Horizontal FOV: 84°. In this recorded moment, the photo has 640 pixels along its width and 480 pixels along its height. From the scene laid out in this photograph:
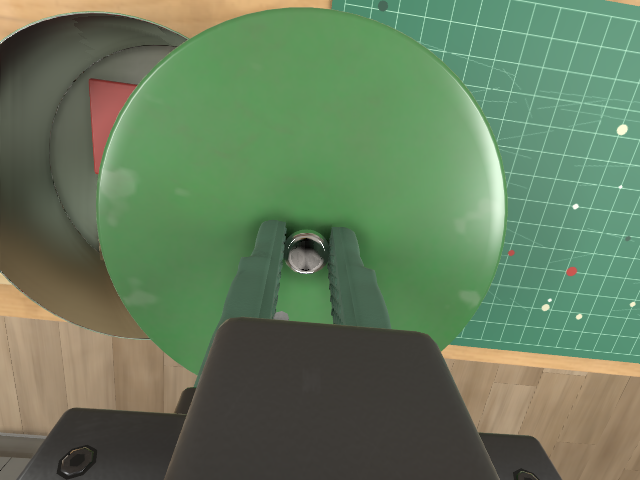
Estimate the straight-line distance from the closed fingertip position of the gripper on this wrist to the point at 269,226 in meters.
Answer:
0.022

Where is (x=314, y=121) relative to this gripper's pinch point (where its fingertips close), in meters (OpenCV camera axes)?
(0.004, -0.051, -0.014)

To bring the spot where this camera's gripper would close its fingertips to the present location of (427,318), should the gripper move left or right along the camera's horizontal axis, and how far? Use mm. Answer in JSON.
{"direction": "right", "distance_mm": 63}

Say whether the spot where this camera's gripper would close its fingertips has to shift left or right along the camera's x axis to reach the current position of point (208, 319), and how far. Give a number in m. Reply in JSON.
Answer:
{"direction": "left", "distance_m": 0.052}

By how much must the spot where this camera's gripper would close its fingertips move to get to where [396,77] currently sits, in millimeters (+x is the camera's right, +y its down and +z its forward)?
(39, -69, -18)

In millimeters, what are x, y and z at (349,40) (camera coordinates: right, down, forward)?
(12, -82, 146)

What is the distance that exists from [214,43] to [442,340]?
0.181 meters

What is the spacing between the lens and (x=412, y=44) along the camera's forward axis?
0.147 meters

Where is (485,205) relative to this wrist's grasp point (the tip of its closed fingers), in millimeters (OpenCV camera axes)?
(85, -16, 2)

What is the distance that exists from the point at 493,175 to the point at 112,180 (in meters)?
0.175

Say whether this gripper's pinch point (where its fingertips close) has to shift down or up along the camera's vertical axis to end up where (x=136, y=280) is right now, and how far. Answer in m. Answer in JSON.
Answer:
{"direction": "down", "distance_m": 0.020}

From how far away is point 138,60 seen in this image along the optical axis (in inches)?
10.27

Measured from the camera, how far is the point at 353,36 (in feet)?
0.477

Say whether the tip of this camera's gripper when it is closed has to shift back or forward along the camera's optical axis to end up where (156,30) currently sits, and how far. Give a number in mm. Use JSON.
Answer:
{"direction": "forward", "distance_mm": 37}

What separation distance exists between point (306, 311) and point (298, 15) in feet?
0.438

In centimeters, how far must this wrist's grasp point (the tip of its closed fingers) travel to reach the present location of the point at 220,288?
5.1

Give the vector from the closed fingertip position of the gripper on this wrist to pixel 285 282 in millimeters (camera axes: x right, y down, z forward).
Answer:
(-11, 21, 10)

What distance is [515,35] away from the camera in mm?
264

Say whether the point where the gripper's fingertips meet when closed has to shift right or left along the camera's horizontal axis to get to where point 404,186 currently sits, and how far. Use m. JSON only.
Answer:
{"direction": "right", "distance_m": 0.045}

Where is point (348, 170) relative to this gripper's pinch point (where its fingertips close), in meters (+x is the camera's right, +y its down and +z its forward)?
(0.019, -0.031, -0.007)
